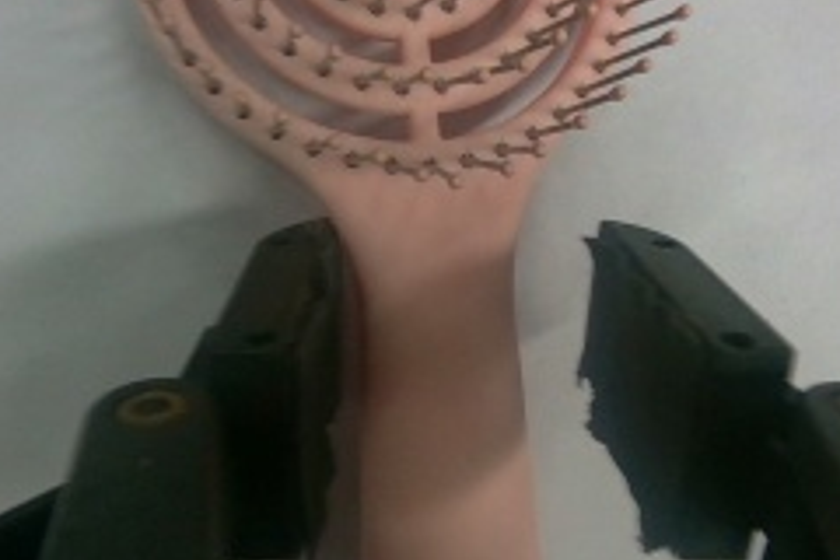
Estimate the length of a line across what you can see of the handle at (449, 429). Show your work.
Real span ≈ 2.0 cm
Edge pixels: (363, 434), (527, 426)
Span in the image = √((527 - 363)² + (434 - 426)²) = 164 px
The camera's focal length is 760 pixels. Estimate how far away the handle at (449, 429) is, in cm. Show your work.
Distance = focal length · real span / span in the image = 760 · 2.0 / 164 = 9.3 cm
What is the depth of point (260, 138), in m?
0.088
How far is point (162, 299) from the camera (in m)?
0.112
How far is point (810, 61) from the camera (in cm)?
12.3
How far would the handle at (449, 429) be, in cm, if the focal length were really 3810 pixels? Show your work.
Distance = focal length · real span / span in the image = 3810 · 2.0 / 164 = 46.5 cm
